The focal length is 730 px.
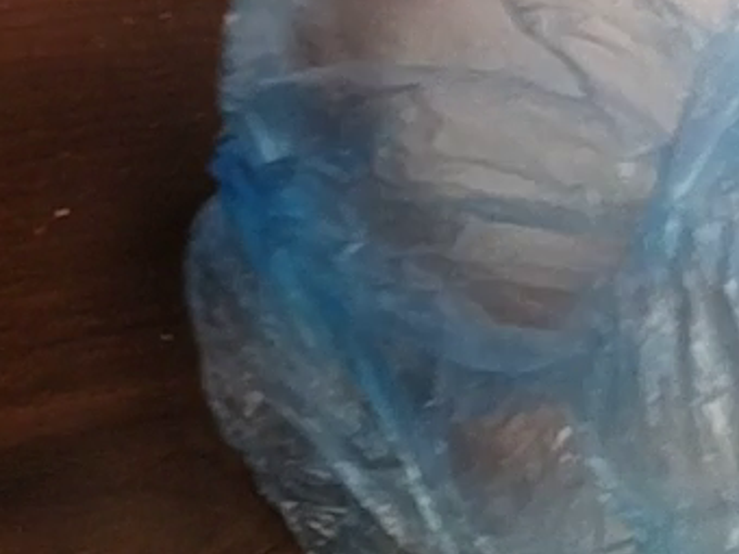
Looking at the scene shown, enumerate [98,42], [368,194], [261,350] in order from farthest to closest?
[98,42] → [261,350] → [368,194]

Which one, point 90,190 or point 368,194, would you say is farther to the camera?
point 90,190

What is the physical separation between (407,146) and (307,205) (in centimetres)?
2.9

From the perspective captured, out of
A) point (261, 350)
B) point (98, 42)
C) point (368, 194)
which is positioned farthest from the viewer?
point (98, 42)

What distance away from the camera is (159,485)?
18.2 centimetres

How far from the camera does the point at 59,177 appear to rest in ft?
0.64

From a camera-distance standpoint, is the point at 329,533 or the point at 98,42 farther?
the point at 98,42

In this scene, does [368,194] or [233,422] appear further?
[233,422]

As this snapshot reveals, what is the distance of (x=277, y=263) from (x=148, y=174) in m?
0.07

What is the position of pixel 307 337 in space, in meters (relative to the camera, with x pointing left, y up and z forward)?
(0.015, -0.015, 0.179)

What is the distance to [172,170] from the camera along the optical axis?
0.743 feet

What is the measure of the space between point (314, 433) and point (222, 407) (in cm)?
3.1

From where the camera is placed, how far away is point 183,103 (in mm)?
241

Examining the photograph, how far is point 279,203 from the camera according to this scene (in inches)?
6.99

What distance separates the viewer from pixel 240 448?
20.1cm

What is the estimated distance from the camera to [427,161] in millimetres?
160

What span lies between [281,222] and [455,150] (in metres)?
0.05

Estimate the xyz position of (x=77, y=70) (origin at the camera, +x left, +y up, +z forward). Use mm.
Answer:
(93, 66, 214)

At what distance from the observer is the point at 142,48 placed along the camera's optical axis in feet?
0.78

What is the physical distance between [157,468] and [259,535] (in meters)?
0.04

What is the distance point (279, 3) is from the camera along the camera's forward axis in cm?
17.8

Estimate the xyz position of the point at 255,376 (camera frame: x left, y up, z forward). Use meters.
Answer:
(0.030, -0.027, 0.192)

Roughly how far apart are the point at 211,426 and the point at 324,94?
0.10 meters
